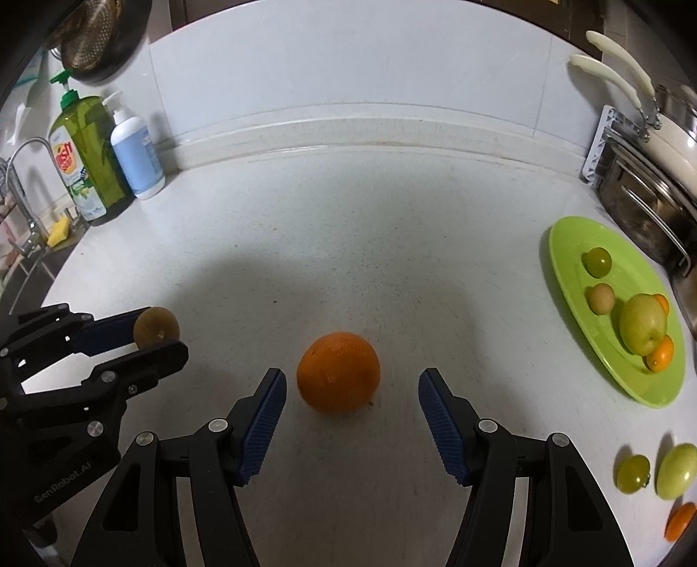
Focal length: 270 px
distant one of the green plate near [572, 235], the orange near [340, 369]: green plate
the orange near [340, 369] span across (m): 0.038
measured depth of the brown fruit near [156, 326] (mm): 109
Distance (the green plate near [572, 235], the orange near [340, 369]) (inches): 10.4
